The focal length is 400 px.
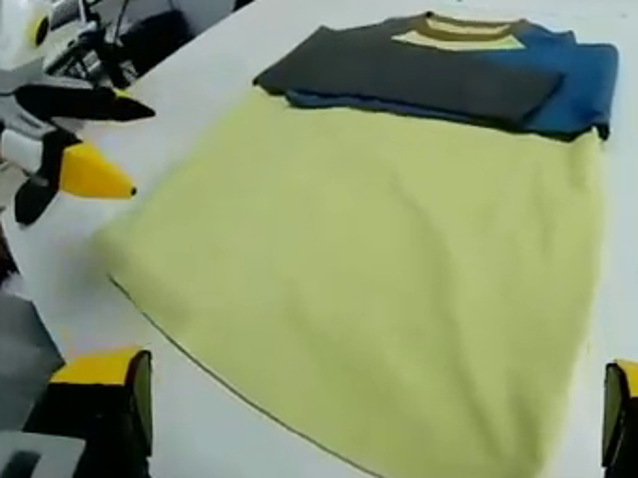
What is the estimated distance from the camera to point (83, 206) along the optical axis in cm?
38.0

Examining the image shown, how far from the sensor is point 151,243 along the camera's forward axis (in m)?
0.297

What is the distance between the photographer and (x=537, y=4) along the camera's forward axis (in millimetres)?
378

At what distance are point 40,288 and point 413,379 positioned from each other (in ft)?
1.117

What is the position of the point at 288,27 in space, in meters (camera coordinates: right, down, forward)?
(-0.052, -0.314, 0.534)

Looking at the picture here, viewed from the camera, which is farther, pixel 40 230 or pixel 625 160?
pixel 40 230

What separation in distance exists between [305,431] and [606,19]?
500 millimetres

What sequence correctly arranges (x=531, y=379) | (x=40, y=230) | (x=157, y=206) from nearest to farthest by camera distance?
(x=531, y=379) → (x=157, y=206) → (x=40, y=230)

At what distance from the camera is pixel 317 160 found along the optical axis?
297 millimetres

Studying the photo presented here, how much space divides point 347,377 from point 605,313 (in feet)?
0.427

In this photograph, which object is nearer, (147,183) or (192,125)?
(147,183)

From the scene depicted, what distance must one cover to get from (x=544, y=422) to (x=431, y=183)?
16.1 cm

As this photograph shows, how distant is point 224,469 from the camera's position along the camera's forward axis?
0.171 m

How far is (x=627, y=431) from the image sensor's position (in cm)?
6.0

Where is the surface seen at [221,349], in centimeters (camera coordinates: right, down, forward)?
(-5.7, 6.4, 21.8)

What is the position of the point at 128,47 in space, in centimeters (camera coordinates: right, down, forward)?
(-134.8, -123.6, 226.8)

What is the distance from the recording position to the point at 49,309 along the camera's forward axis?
0.951ft

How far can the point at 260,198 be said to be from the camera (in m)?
0.289

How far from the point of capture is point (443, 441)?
15.1cm

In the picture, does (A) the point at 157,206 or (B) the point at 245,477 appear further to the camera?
(A) the point at 157,206

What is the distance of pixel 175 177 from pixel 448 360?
282mm

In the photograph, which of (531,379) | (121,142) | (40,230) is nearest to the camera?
(531,379)

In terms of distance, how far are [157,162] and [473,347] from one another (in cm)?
34.1
